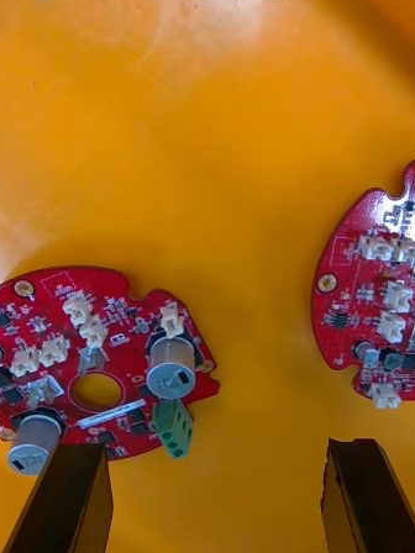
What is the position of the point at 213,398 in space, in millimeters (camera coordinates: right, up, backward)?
(2, -47, -196)

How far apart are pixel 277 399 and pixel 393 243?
79 millimetres

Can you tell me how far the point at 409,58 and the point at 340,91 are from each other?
2.3 cm

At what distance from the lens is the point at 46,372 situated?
18.1cm

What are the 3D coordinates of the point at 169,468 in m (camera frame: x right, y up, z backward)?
(-0.016, -0.079, -0.211)

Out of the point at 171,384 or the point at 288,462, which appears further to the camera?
the point at 288,462

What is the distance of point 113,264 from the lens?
175 millimetres

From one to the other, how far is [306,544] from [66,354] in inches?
5.60

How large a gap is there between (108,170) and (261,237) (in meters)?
0.06

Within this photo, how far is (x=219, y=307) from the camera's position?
0.593 feet

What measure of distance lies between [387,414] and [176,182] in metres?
0.12

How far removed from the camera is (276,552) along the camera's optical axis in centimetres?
22.8

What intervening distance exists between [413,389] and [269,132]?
107 mm

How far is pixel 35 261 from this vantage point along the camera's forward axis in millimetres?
175

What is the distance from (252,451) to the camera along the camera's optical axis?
0.21 m

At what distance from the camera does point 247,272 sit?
0.17 meters

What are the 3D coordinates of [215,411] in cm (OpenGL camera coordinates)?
(0.3, -5.3, -19.9)

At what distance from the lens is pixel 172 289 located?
179 mm

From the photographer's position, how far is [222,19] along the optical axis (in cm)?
14.2

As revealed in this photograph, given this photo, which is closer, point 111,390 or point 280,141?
point 280,141

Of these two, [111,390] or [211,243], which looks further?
[111,390]

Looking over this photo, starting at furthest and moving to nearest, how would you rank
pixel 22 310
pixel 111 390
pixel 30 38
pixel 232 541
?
pixel 232 541 > pixel 111 390 > pixel 22 310 > pixel 30 38

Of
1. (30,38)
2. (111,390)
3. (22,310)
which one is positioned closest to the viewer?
(30,38)
